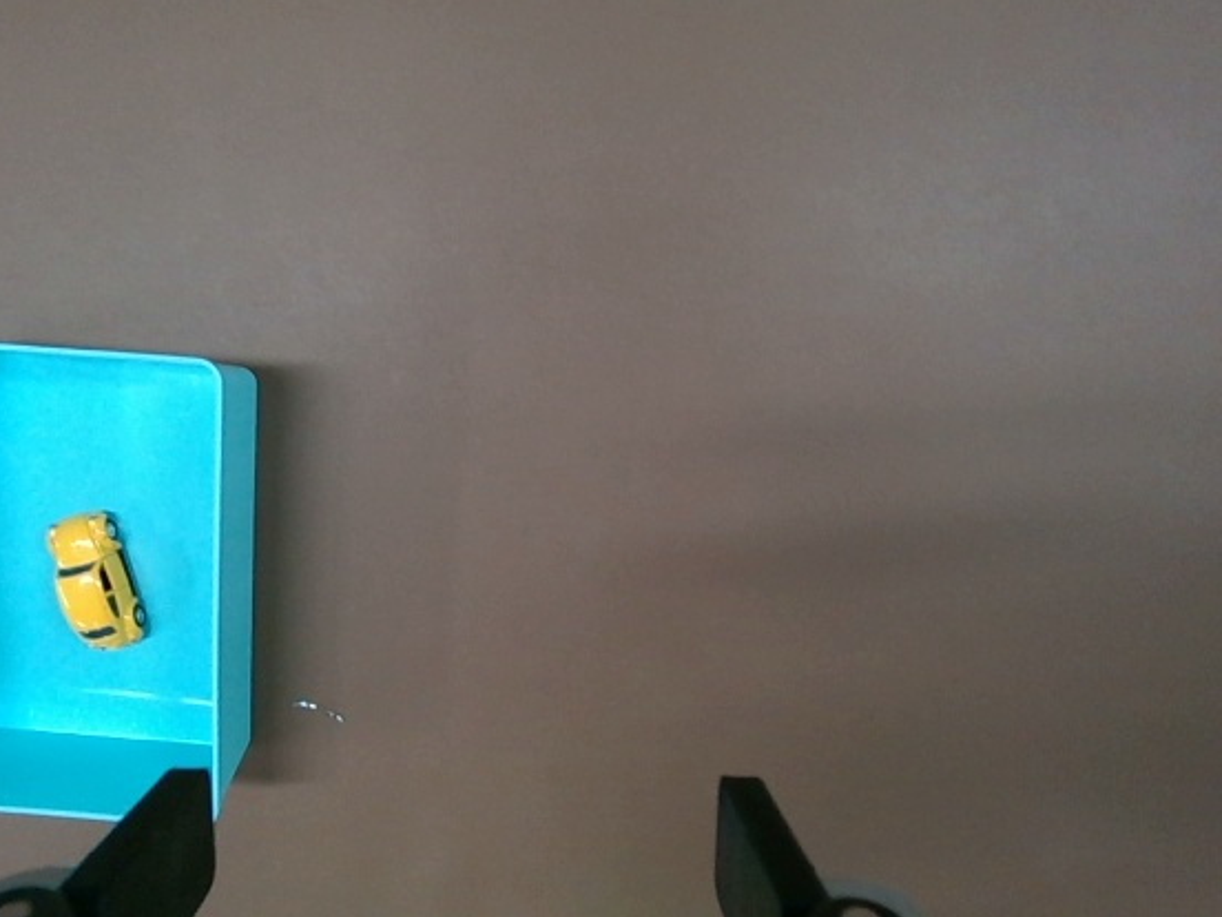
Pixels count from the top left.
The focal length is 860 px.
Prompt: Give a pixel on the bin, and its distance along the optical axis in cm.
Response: (237, 561), 62 centimetres

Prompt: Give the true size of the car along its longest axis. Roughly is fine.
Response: About 10 centimetres.

